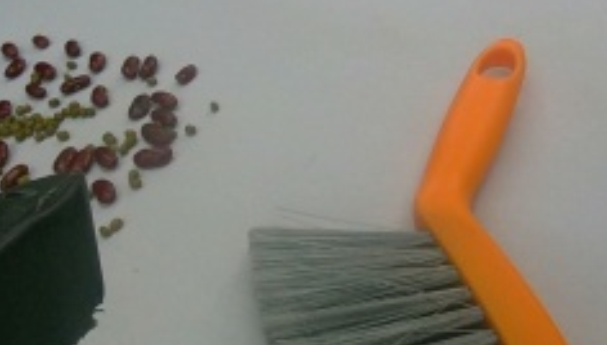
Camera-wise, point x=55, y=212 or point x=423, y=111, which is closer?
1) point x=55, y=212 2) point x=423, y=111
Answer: 1
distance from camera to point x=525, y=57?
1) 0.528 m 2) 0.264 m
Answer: 2
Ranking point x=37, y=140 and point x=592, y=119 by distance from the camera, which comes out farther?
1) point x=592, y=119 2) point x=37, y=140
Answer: 2
